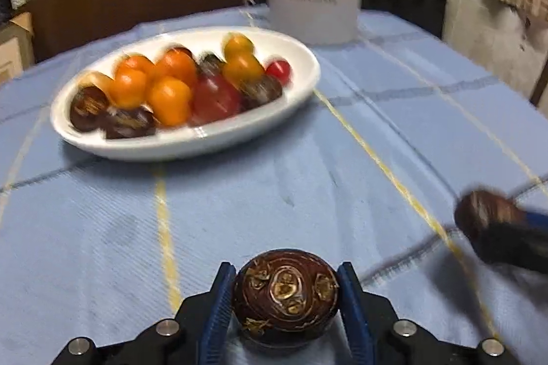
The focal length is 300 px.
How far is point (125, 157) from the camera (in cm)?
18.1
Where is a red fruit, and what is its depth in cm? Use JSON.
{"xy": [216, 100], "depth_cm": 20.2}
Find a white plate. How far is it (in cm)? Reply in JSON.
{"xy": [181, 142], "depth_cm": 17.5}
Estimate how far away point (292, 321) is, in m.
0.10
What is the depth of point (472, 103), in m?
0.30
